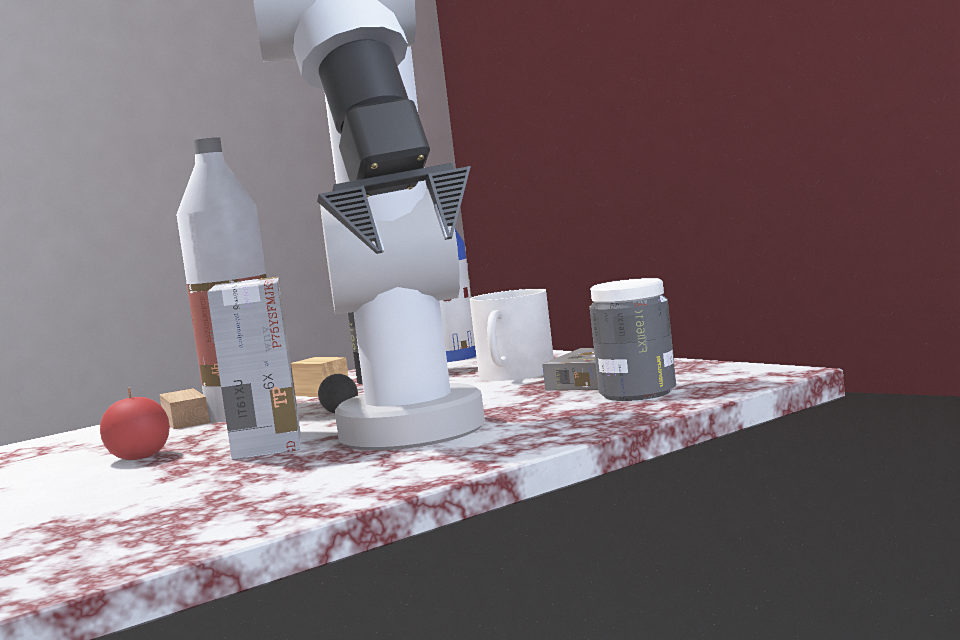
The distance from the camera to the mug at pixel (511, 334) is 1.4 m.
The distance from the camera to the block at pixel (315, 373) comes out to 1.4 m.
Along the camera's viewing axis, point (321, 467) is 1.0 m out.
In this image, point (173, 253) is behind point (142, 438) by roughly 3.6 m.
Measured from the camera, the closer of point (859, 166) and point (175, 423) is point (175, 423).
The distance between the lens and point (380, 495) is 0.9 m.
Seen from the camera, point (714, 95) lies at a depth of 4.8 m.
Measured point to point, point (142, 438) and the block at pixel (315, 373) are 0.3 m apart.
